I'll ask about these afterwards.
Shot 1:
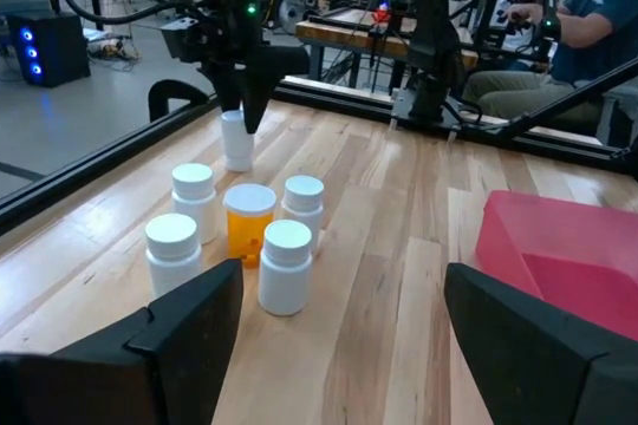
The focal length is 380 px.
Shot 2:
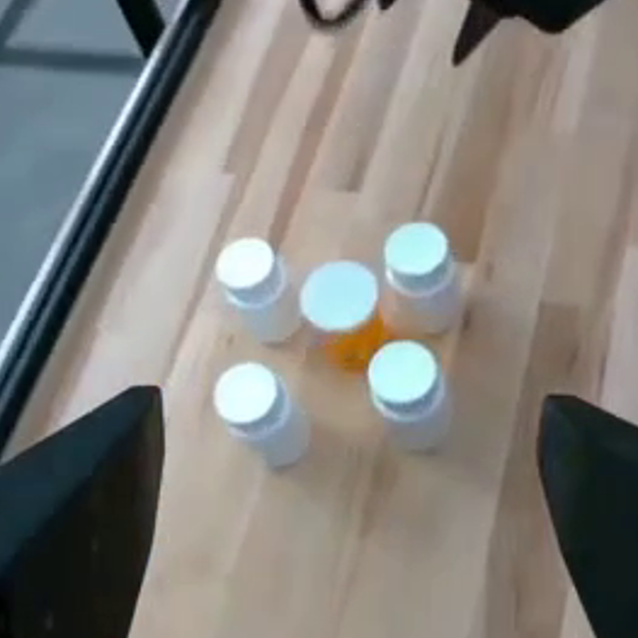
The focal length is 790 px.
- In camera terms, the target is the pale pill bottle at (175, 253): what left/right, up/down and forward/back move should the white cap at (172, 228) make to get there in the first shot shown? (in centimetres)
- 0.4 cm right / 1.7 cm down / 0.6 cm back.
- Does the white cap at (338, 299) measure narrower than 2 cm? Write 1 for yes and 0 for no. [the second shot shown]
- 0
